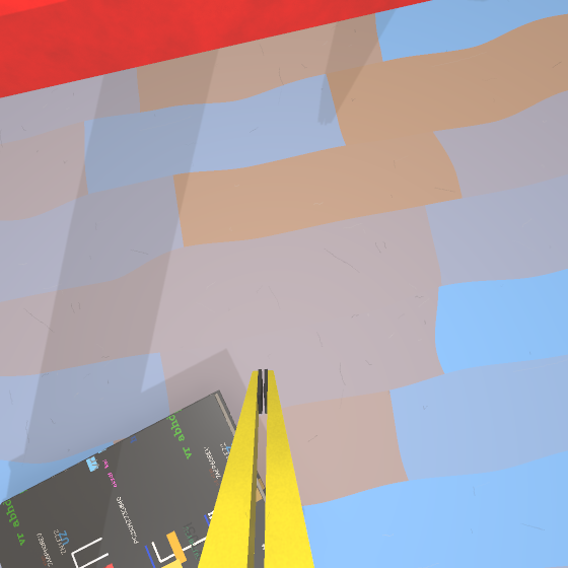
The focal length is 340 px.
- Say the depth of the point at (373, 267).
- Roughly 23.9 centimetres.
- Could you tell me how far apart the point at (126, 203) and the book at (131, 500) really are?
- The distance is about 20.4 centimetres.
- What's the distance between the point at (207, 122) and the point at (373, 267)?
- It's about 16.6 centimetres.
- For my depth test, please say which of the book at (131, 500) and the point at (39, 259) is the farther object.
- The point at (39, 259), I'd say.
